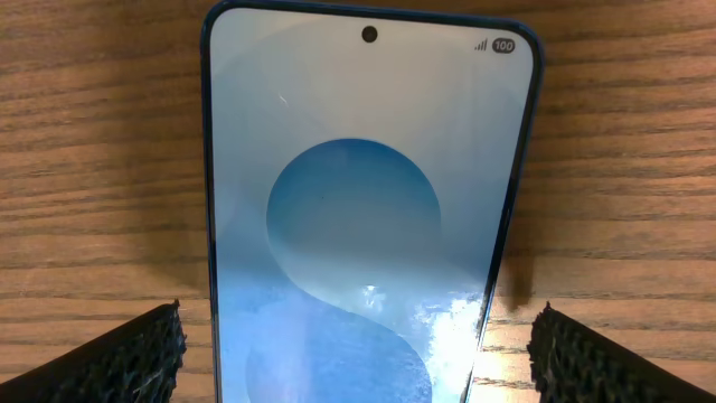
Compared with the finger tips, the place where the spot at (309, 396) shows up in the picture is lower.
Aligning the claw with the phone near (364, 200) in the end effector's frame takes 2 mm to the right and 33 mm up.
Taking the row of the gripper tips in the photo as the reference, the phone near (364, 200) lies above it.
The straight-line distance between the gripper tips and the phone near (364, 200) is 35 mm.
